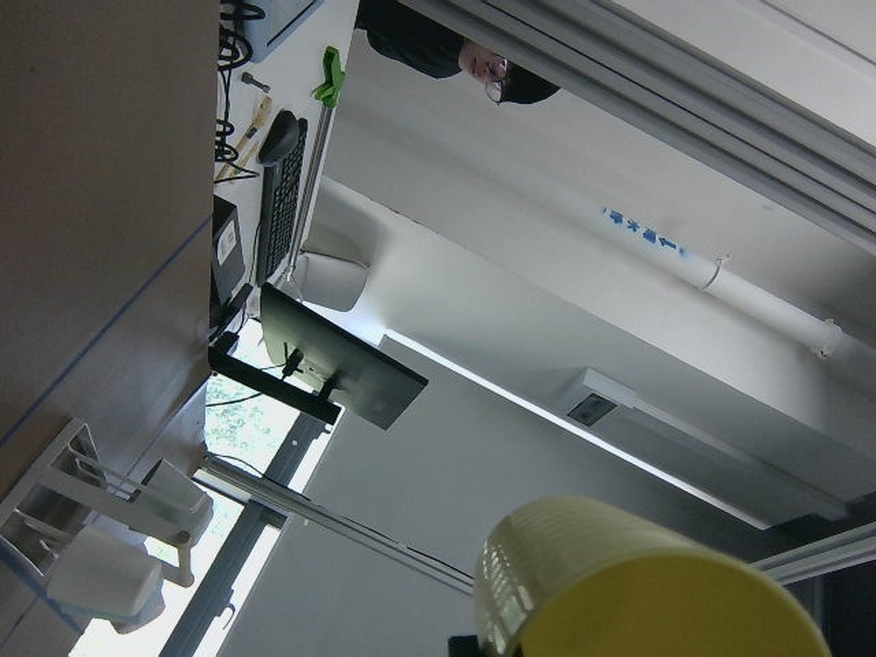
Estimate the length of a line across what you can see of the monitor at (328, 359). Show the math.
Physical size ≈ 31.2 cm
Edges: (260, 318), (406, 406)
Size in pixels = sqrt((406 - 260)^2 + (406 - 318)^2) = 170 px
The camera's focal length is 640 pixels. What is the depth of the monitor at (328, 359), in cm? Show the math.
Distance = focal length * physical size / size in pixels = 640 * 31.2 / 170 = 117.5 cm
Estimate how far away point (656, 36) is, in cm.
43.7
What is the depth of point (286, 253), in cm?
162.7
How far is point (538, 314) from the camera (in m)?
2.548
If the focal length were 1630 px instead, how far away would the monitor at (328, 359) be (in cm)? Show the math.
Distance = focal length * physical size / size in pixels = 1630 * 31.2 / 170 = 299.2 cm
